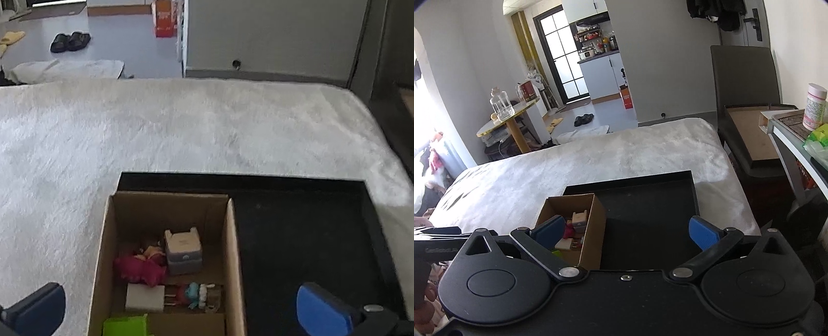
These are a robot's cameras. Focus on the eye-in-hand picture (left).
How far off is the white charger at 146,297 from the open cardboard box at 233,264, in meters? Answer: The distance is about 0.108m.
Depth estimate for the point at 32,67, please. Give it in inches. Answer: It's roughly 70.5in from the lens.
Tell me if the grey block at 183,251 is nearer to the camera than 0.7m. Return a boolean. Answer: true
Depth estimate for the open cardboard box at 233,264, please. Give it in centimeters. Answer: I'd say 37.0cm.
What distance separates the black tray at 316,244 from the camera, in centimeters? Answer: The camera is 48.9cm from the black tray at 316,244.
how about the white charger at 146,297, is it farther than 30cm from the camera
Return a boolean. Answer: true
